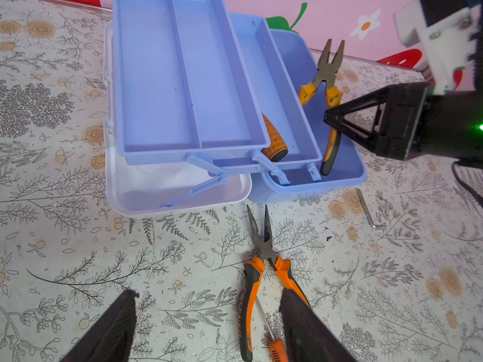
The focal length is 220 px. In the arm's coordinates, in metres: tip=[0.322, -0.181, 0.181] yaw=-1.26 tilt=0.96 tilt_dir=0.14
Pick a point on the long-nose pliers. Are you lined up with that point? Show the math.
Long-nose pliers: at (266, 247)
Spot straight below the gripper: (171, 300)
Error right in the picture ≈ 0.113 m
Error up in the picture ≈ 0.053 m
Picture right, in the arm's axes = (cos(yaw), sin(yaw)) = (cos(-1.26), sin(-1.26)) = (0.306, -0.952)
Picture up, in the arm's axes = (-sin(yaw), cos(yaw)) = (0.952, 0.306)
Move = error right × picture right + error up × picture up = 0.113 × (0.306, -0.952) + 0.053 × (0.952, 0.306) = (0.085, -0.091) m
Target = tip + move = (0.322, -0.181) + (0.085, -0.091) = (0.407, -0.272) m
Length of the move = √(0.085² + (-0.091)²) = 0.125 m
Lined up (within 0.02 m)? 0.125 ≥ 0.02, so no
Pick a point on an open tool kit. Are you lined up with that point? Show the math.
Open tool kit: at (143, 82)
Spot straight below the gripper: (171, 300)
Error right in the picture ≈ -0.050 m
Error up in the picture ≈ 0.172 m
Picture right, in the arm's axes = (cos(yaw), sin(yaw)) = (cos(-1.26), sin(-1.26)) = (0.306, -0.952)
Picture up, in the arm's axes = (-sin(yaw), cos(yaw)) = (0.952, 0.306)
Move = error right × picture right + error up × picture up = -0.050 × (0.306, -0.952) + 0.172 × (0.952, 0.306) = (0.148, 0.100) m
Target = tip + move = (0.322, -0.181) + (0.148, 0.100) = (0.470, -0.081) m
Length of the move = √(0.148² + 0.100²) = 0.179 m
Lined up (within 0.02 m)? 0.179 ≥ 0.02, so no
